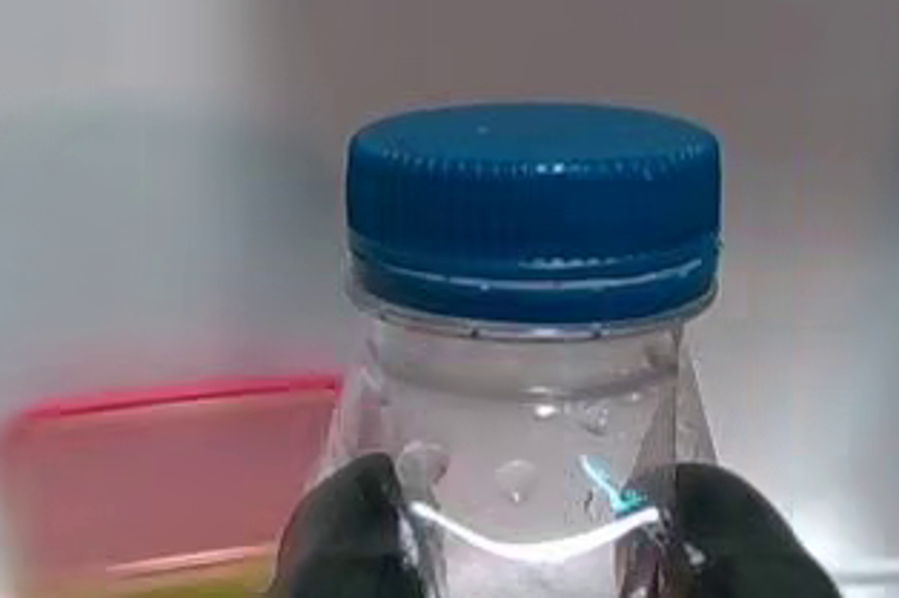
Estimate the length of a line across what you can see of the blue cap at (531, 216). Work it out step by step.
Actual size ≈ 2.7 cm
Endpoints: (347, 216), (720, 216)
Apparent size = 720 - 347 = 373 px
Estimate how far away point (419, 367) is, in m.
0.09
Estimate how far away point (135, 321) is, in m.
0.29
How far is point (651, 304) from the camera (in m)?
0.08
